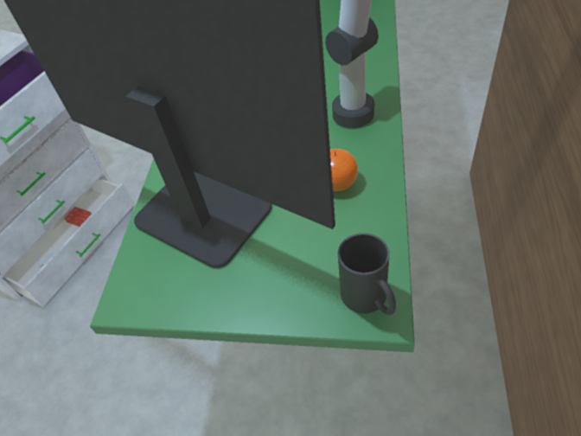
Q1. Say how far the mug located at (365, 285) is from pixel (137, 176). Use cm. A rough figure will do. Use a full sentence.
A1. The segment joining the mug located at (365, 285) and pixel (137, 176) has a length of 182 cm.

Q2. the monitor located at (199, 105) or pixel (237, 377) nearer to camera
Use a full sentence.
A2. Of the monitor located at (199, 105) and pixel (237, 377), nearest the camera position is the monitor located at (199, 105).

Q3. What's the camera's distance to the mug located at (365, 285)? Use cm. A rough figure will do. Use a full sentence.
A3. In this image, the depth of the mug located at (365, 285) is roughly 69 cm.

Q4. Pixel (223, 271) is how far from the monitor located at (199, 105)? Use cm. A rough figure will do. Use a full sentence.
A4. The estimated distance from pixel (223, 271) to the monitor located at (199, 105) is 29 cm.

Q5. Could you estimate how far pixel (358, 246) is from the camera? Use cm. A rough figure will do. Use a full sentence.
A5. Pixel (358, 246) has a depth from the camera of 73 cm.

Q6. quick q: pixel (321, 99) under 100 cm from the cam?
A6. yes

